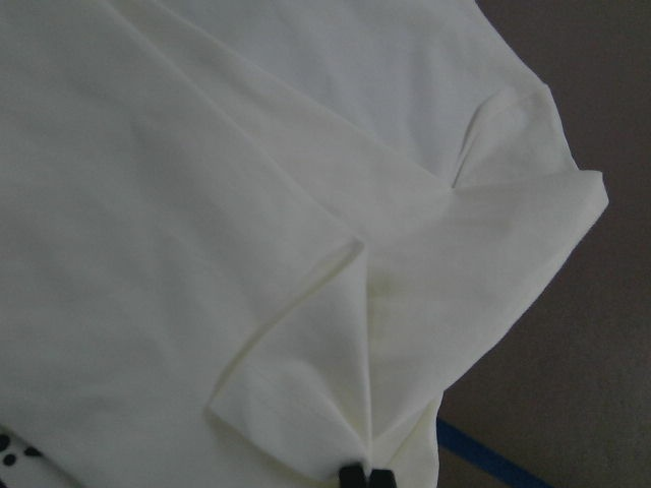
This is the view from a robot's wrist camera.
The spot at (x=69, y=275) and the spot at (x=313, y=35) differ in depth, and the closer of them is the spot at (x=69, y=275).
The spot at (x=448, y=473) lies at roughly 20.6 cm from the camera.
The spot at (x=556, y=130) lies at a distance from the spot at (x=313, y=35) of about 14.9 cm.
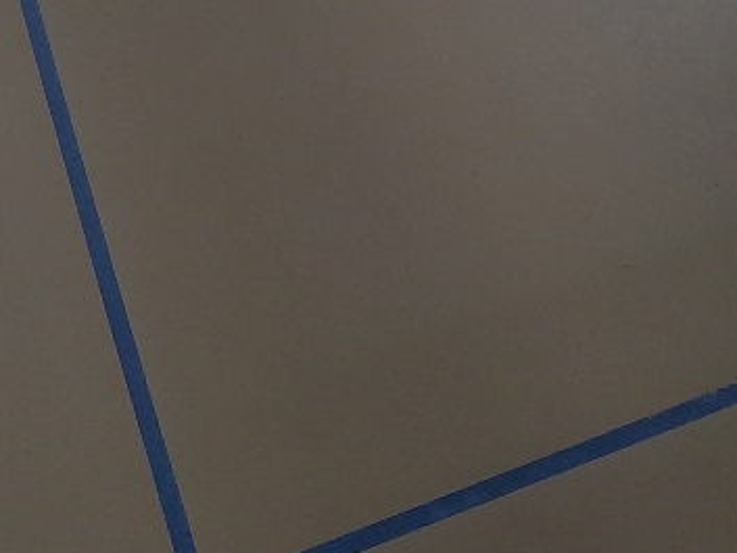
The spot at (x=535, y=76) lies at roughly 54.5 cm from the camera.
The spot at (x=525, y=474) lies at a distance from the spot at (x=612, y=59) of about 23.9 cm.
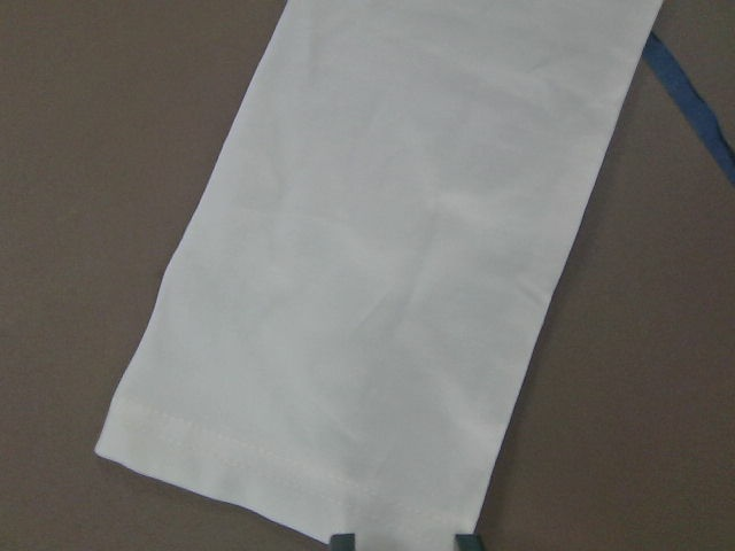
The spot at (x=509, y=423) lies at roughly 16.9 cm from the camera.
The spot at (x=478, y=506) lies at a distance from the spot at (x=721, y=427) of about 8.0 cm.
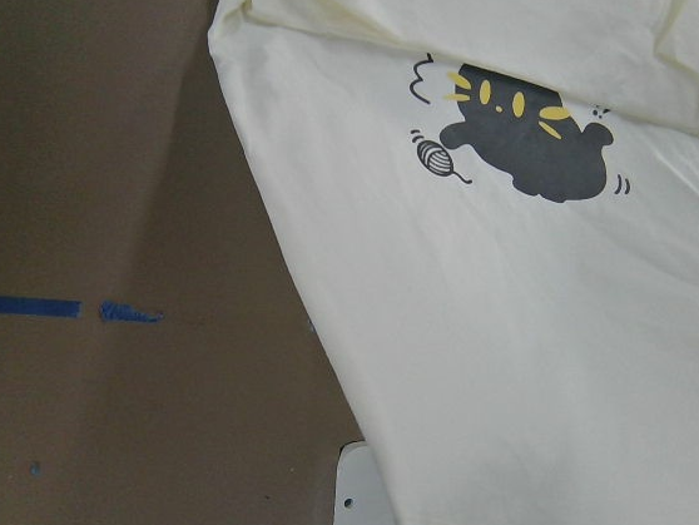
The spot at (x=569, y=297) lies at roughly 37.9 cm from the camera.
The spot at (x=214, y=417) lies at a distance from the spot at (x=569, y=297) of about 24.6 cm.
